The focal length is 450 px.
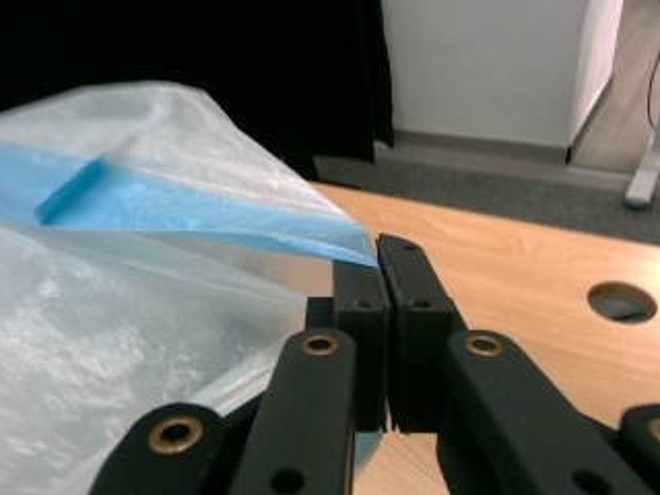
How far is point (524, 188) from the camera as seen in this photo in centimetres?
160.3

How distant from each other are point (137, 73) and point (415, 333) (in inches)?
52.79

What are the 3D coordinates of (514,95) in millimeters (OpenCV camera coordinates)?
(683, -561, 1641)

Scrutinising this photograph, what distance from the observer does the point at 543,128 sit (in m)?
1.662

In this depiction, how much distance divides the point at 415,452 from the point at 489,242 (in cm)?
23.6

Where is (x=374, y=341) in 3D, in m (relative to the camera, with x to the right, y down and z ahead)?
(0.008, 0.017, 0.080)

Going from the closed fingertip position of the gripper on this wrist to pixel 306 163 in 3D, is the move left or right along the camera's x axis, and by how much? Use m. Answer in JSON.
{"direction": "left", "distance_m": 0.100}

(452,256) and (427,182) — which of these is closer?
(452,256)

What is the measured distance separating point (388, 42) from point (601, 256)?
1.613 m

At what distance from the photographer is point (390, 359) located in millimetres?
82

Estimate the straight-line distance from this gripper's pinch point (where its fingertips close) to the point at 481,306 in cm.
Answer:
30.6

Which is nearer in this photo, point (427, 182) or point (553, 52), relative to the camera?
point (553, 52)

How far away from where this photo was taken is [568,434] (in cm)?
5.2

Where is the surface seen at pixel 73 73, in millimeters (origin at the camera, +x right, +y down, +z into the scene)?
(-626, -426, 1094)

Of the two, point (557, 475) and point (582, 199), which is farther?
point (582, 199)

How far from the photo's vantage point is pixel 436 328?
7.8 cm

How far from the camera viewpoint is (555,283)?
394mm

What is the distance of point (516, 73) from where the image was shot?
158.5 cm

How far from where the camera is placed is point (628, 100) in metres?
1.976

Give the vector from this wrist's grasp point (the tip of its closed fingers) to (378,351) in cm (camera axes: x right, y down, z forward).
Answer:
(-0.1, 1.2, -3.2)

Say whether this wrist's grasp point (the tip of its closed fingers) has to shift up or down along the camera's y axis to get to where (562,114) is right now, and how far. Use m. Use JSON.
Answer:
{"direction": "up", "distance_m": 0.486}

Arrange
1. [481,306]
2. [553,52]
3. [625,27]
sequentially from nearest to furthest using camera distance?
1. [481,306]
2. [553,52]
3. [625,27]

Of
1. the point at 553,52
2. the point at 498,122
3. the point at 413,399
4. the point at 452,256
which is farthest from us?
the point at 498,122

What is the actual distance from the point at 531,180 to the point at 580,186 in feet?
0.542

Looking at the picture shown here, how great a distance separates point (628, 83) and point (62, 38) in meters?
2.315

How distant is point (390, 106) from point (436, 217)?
5.064 feet

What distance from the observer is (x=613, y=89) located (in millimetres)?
2079
